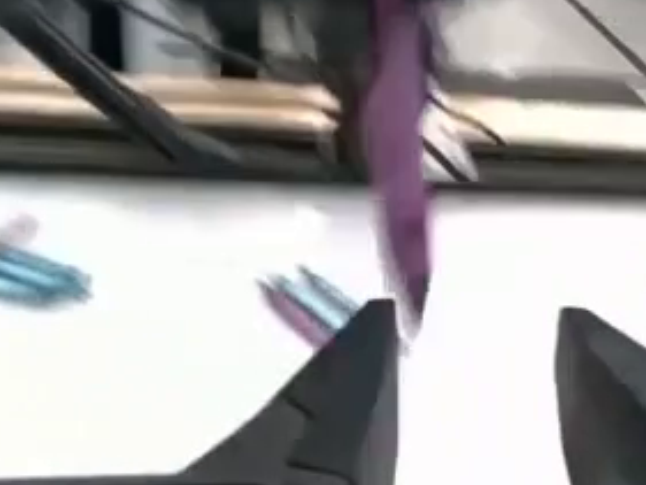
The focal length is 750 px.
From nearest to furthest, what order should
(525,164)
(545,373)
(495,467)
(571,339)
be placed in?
(571,339), (495,467), (545,373), (525,164)

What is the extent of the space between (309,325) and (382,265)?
8.7 centimetres

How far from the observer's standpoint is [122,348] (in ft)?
1.44

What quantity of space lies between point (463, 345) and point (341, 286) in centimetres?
9.0

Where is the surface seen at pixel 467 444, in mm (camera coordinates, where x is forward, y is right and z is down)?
(396, 78, 108)

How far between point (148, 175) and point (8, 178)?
0.10 metres

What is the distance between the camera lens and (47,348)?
1.425ft

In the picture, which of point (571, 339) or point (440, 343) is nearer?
point (571, 339)

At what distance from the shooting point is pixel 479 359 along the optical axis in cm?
45.0

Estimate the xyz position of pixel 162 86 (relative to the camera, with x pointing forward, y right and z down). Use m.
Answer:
(0.679, -0.139, -0.139)

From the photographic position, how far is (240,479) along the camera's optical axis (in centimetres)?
3.9

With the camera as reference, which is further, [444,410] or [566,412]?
[444,410]

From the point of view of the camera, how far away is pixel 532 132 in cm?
67.3

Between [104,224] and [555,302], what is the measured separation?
0.31 meters

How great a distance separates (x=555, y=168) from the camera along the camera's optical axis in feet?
2.05

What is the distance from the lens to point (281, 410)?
0.07 metres

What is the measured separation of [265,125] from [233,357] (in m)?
0.25

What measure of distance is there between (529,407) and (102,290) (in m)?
0.27

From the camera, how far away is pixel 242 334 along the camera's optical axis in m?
0.45

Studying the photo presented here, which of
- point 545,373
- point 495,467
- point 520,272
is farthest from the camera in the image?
point 520,272

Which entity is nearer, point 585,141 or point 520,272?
point 520,272

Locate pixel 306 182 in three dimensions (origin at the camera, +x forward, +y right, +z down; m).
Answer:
(0.593, -0.010, -0.047)

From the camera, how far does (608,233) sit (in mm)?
575
